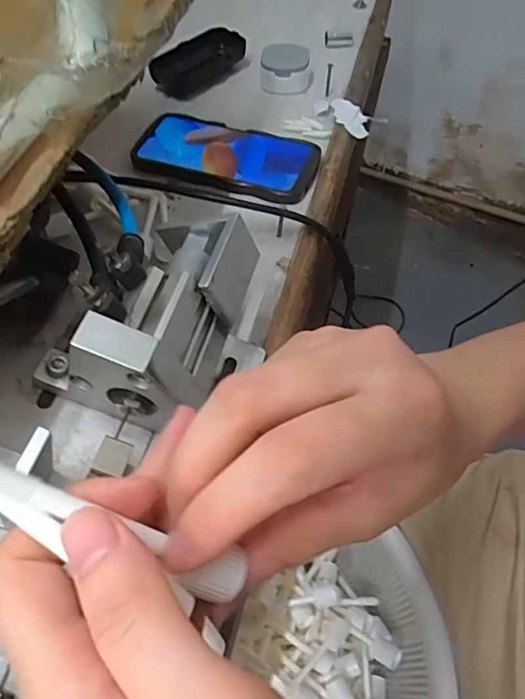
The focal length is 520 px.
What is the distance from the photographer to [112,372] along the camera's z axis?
0.249 m

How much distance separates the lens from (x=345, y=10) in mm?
672

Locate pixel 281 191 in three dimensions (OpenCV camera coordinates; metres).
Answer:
(0.017, -0.139, 0.458)

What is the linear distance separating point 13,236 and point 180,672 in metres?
0.200

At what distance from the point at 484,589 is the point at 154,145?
480 mm

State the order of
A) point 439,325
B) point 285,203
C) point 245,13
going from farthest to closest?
point 439,325, point 245,13, point 285,203

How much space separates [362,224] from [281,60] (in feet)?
2.682

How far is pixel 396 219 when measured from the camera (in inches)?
56.06

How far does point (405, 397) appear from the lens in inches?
5.50

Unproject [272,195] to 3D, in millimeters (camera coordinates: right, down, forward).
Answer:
(9, -136, 459)

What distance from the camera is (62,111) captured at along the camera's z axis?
0.820ft

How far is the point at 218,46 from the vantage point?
0.589m

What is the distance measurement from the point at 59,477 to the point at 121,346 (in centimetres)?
8.5

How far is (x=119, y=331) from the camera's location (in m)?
0.246

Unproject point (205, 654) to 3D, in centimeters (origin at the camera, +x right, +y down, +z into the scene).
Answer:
(-1.2, 6.3, 10.8)

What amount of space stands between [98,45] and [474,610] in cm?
45.7

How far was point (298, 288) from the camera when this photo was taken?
0.392 meters

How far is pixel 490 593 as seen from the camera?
1.295ft

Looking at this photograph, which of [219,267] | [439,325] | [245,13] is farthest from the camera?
[439,325]

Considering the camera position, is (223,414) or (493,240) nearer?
(223,414)

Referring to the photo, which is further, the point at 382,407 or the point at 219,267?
the point at 219,267

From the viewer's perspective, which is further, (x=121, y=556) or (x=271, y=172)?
(x=271, y=172)

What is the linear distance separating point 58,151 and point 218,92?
350mm
